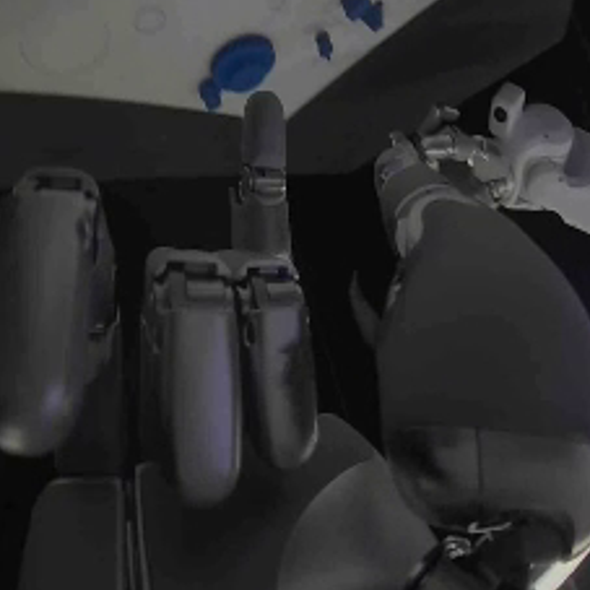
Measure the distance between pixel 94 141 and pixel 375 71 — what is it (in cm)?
35.1

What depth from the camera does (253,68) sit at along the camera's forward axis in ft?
0.917

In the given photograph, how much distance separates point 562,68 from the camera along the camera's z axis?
0.898 metres

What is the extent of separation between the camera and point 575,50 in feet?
2.863

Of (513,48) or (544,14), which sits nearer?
(544,14)

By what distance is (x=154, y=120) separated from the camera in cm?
32.6

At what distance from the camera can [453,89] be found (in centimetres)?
58.9

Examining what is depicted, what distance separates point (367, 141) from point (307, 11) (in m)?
0.454

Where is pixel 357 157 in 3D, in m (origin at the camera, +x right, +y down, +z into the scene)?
(0.143, -0.250, 0.762)

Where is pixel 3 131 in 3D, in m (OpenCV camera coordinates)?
(-0.255, -0.100, 0.229)

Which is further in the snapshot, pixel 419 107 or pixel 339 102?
pixel 419 107

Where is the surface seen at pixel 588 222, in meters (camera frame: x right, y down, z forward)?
(0.414, -0.065, 0.384)

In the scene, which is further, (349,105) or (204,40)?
(349,105)

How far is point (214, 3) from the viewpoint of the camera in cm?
21.5

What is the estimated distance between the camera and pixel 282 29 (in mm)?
271

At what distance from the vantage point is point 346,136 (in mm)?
604

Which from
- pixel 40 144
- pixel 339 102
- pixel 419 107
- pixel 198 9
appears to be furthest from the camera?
pixel 419 107

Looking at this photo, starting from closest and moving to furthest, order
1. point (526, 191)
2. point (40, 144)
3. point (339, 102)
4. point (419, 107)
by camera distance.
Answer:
point (40, 144), point (526, 191), point (339, 102), point (419, 107)

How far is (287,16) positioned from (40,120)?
230 millimetres

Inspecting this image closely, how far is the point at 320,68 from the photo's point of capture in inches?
14.05

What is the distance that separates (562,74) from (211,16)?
4.215ft

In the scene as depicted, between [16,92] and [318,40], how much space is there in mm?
258
